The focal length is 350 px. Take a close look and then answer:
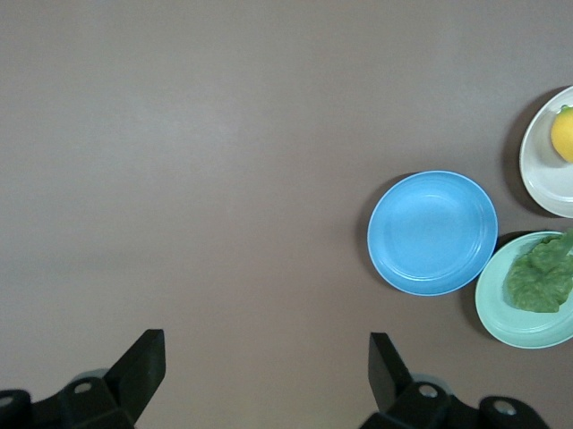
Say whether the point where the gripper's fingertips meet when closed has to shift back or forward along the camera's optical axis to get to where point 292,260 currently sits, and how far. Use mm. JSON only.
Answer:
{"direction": "forward", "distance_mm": 408}

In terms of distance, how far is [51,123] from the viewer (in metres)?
0.54

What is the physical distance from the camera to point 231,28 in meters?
0.51

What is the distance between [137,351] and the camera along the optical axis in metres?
0.13

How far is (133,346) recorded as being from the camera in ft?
0.43

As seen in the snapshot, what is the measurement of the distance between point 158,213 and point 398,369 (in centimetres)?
51.4

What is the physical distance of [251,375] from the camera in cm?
61.7

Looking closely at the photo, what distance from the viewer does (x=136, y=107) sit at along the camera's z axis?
53.1cm

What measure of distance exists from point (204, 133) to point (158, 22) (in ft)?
0.56

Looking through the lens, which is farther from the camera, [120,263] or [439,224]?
[120,263]

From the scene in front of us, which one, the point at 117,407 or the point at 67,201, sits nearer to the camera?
the point at 117,407

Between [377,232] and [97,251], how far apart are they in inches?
18.26

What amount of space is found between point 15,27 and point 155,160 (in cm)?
27.6

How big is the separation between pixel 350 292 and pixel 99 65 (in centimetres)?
53.1

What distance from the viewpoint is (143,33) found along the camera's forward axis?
51.0 cm

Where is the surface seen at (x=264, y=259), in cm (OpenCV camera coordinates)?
(-4.1, 6.8, 57.3)

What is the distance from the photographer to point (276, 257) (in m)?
0.57

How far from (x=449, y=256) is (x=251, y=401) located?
17.01 inches

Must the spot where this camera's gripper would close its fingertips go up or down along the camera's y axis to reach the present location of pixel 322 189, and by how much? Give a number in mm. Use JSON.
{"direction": "up", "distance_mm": 109}

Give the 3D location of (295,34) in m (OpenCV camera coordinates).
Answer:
(0.010, -0.270, 0.504)

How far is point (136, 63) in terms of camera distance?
1.703 ft

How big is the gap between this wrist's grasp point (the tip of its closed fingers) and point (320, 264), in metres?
0.41

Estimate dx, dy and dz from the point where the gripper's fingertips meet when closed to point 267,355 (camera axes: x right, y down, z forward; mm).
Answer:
(-28, 179, 443)

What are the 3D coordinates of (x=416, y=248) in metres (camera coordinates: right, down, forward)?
(0.203, 0.047, 0.552)

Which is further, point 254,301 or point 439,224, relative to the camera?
point 254,301
